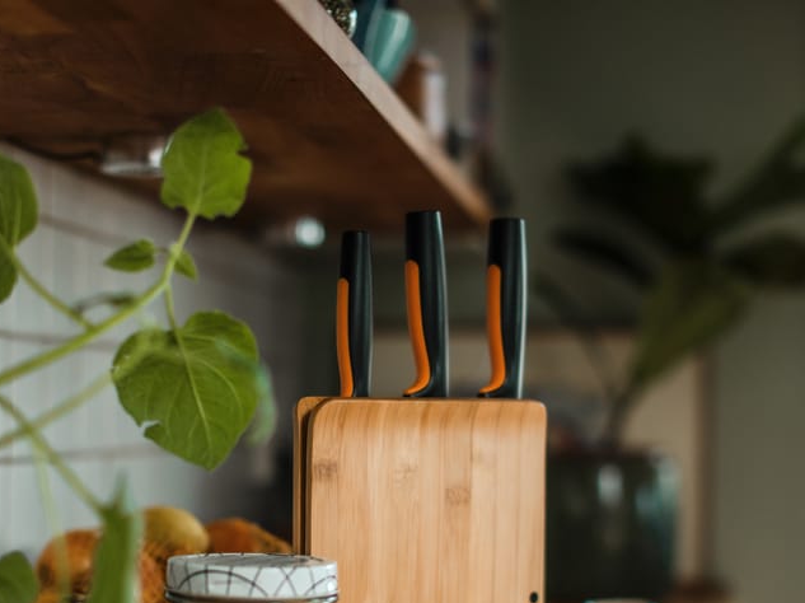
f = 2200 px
The wooden knife block near [435, 589] appears at a camera distance of 1.31 meters.
The chef's knife near [426, 302] is at a depth of 1.34 meters.
The point at [387, 454] sits 1.29 meters from the camera.
The depth of the point at [18, 48] is 1.25 meters.
The camera is separated from the point at [201, 578] by 1.16 meters.
The point at [350, 279] is at a depth of 1.33 meters.
The actual distance between the wooden knife block near [435, 589] and the chef's knife near [426, 302] is close to 0.18 meters.
